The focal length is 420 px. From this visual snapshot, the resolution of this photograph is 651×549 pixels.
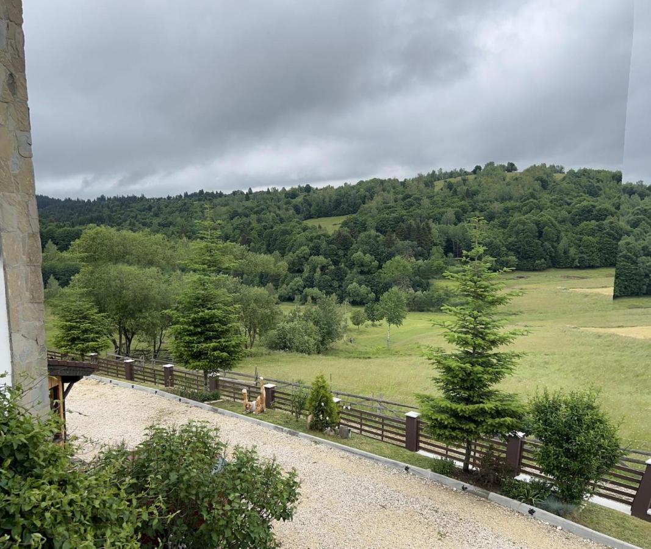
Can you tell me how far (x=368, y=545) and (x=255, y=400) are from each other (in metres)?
6.80

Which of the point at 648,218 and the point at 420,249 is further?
the point at 420,249

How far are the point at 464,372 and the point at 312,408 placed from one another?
157 inches

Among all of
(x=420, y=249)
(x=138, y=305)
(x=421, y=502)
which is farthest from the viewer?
(x=420, y=249)

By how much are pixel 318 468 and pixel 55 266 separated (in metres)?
36.1

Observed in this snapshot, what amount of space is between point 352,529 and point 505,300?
501 cm

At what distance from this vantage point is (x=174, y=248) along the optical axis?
40000 millimetres

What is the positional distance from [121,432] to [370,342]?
32.5 metres

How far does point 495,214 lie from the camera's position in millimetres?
60906

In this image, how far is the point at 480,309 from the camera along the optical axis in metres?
8.59

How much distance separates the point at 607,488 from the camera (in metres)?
7.55

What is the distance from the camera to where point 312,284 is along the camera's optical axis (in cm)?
6006

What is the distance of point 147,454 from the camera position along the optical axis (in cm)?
386

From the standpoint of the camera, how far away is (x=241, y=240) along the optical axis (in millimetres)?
69688

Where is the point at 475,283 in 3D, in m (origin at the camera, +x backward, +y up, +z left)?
(-8.66, -0.19, -3.07)

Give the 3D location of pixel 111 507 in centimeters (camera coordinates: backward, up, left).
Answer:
(-238, -131, 120)

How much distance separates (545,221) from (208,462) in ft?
164

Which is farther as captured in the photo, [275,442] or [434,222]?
[434,222]

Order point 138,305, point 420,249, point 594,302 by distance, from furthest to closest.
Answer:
point 420,249 → point 594,302 → point 138,305

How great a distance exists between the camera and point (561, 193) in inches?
2232

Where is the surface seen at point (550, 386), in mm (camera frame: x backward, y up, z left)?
(-23781, -6293, -12619)

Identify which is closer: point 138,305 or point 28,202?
point 28,202

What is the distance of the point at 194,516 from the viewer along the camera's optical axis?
12.6 feet
